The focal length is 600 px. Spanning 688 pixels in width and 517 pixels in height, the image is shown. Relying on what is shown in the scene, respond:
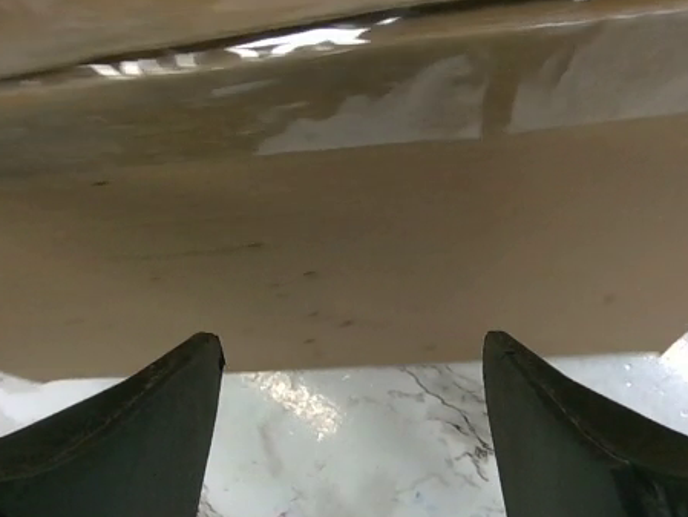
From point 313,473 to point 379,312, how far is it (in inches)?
4.61

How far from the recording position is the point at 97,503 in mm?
83

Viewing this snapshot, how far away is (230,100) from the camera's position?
81 millimetres

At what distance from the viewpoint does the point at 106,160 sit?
0.311 ft

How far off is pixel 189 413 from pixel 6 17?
0.249 ft

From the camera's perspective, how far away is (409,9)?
0.245 ft

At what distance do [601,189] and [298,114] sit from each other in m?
0.061

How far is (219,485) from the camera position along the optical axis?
28.0 centimetres

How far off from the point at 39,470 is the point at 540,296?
137 mm

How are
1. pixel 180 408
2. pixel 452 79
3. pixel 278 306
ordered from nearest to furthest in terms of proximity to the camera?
pixel 452 79
pixel 180 408
pixel 278 306

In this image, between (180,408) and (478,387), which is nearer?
(180,408)

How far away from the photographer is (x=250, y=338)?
0.701ft

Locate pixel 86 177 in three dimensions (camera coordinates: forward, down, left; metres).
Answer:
(0.099, -0.013, 0.042)

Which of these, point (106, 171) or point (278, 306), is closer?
point (106, 171)

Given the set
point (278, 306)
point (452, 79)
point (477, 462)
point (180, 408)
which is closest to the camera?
point (452, 79)

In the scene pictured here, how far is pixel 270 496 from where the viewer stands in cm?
27.3

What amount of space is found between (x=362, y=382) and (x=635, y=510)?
0.679ft

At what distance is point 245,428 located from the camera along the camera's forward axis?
0.915 feet

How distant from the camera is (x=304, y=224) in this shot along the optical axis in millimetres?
123

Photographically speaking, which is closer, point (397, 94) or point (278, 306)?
point (397, 94)

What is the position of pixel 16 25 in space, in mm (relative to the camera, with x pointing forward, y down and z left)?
(81, -31, 43)

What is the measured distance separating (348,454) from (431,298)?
12.1 cm

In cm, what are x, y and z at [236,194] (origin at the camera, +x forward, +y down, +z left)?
(10.8, -1.1, 1.9)
